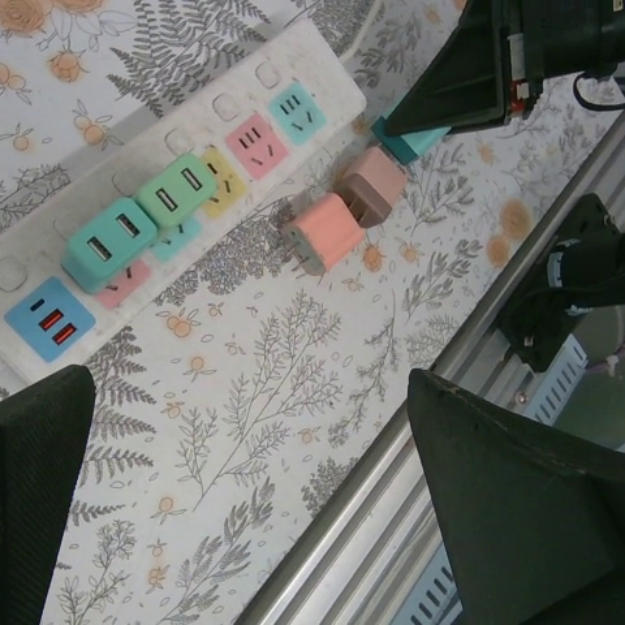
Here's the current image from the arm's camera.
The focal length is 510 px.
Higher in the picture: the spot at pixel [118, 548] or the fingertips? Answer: The fingertips
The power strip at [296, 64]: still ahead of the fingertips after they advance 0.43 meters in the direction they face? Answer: No
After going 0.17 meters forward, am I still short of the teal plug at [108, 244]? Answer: No
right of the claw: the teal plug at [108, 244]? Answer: No
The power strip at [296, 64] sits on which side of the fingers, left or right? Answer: right
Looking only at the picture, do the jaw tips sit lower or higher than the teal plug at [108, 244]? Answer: Lower
